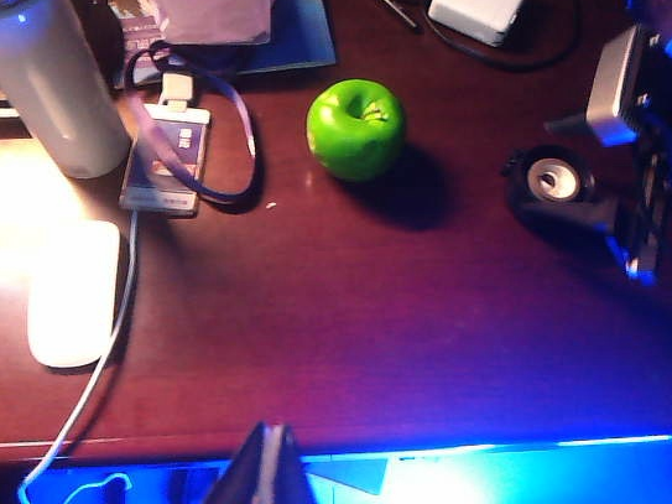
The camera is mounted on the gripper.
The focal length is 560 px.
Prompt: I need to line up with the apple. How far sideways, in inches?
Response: right by 1.1

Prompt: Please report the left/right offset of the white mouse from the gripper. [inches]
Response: left by 7.1

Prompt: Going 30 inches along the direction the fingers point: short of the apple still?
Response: no

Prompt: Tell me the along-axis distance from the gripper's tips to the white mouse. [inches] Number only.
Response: 10.7

